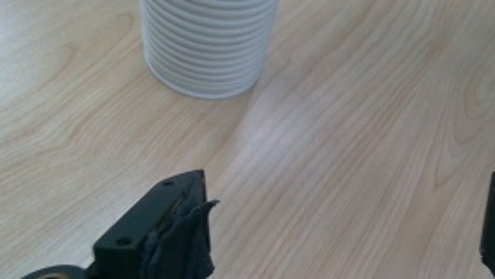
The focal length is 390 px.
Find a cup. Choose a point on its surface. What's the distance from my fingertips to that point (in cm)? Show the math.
Where the fingertips would meet: at (342, 211), depth ≈ 11.2 cm
Cup: at (208, 13), depth ≈ 17.7 cm
Forward = object depth - fingertip depth = 17.7 - 11.2 = 6.5 cm
Right of the fingertips ≈ -5.5 cm
Down from the fingertips ≈ -8.7 cm
Total distance = √(forward² + right² + down²) = √(6.5² + (-5.5)² + (-8.7)²) = 12.2 cm
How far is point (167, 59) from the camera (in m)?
0.208
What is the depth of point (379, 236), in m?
0.216
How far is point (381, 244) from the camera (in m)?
0.214
